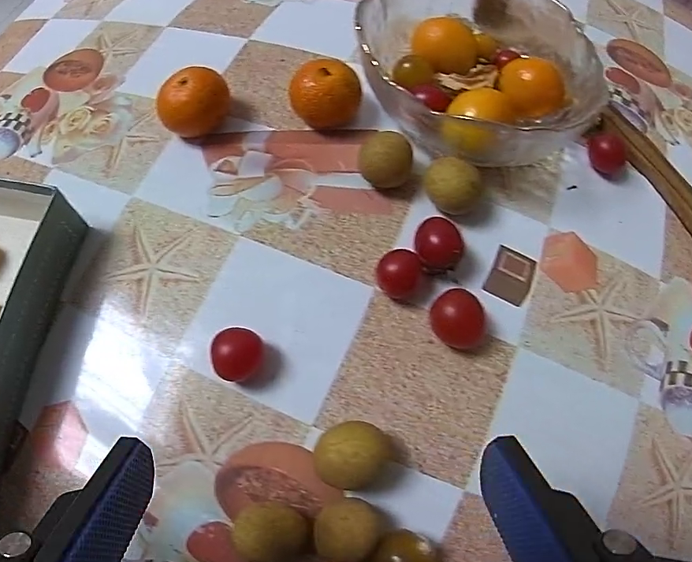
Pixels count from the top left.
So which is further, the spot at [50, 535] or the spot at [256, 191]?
The spot at [256, 191] lies farther out.
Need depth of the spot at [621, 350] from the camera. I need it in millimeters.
193 mm or so.
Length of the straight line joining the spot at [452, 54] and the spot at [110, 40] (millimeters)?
About 232 mm, straight-line.
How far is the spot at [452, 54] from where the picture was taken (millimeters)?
229 mm or so.
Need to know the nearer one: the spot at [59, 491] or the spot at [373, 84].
The spot at [59, 491] is closer to the camera.
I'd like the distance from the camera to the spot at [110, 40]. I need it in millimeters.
The spot at [110, 40] sits about 284 mm away.
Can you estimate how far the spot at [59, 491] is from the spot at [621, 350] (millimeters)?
Straight line: 258 mm.
